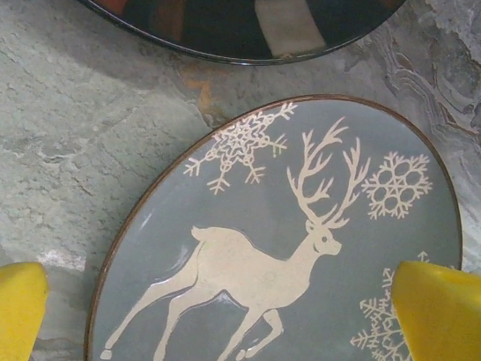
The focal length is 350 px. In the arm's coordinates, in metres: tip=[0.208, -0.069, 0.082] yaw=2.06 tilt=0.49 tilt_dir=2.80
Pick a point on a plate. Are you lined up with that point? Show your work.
Plate: at (280, 239)
Where the gripper would land: (170, 221)
Gap right in the picture ≈ 0.059 m
Gap up in the picture ≈ -0.020 m
Picture right, in the arm's axes = (cos(yaw), sin(yaw)) = (cos(2.06), sin(2.06)) = (-0.470, 0.883)
Picture up, in the arm's axes = (-sin(yaw), cos(yaw)) = (-0.883, -0.470)
Move = gap right × picture right + gap up × picture up = 0.059 × (-0.470, 0.883) + (-0.020) × (-0.883, -0.470) = (-0.010, 0.061) m
Target = tip + move = (0.208, -0.069) + (-0.010, 0.061) = (0.198, -0.008) m
Length of the move = √((-0.010)² + 0.061²) = 0.062 m
Lined up (within 0.02 m)? 0.062 ≥ 0.02, so no
